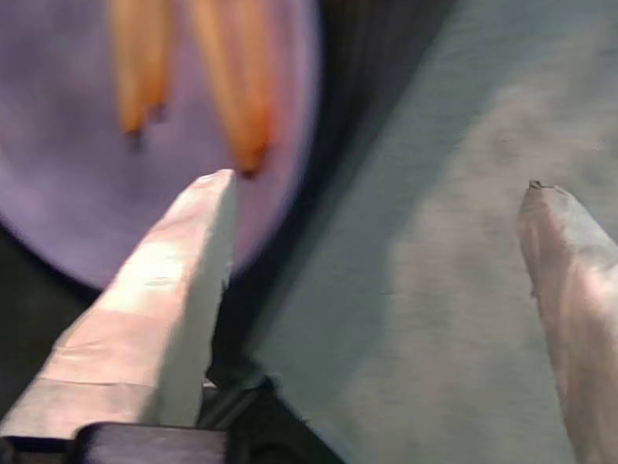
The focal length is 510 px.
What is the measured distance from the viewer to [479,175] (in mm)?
209

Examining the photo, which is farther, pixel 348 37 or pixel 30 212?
pixel 30 212

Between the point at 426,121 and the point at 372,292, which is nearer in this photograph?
the point at 426,121

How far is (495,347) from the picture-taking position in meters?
0.23

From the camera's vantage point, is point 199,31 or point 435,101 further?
point 435,101

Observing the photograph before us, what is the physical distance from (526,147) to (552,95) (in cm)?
2.2

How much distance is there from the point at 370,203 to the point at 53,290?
0.583 feet

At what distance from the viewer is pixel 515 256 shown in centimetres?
21.5

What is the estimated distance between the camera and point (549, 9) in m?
0.17

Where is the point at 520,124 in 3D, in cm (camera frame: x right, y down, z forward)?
(8.1, -4.1, 19.2)

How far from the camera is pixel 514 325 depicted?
0.23 metres

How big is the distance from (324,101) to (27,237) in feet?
0.52

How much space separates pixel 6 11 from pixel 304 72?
149mm

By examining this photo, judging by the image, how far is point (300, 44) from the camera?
14.3 cm

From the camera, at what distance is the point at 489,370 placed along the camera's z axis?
24.1 centimetres

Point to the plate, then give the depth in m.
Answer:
(58, 134), 0.231 m

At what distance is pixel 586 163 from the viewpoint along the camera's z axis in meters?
0.18

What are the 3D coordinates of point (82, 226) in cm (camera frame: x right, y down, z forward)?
(-10.3, -0.3, 23.7)
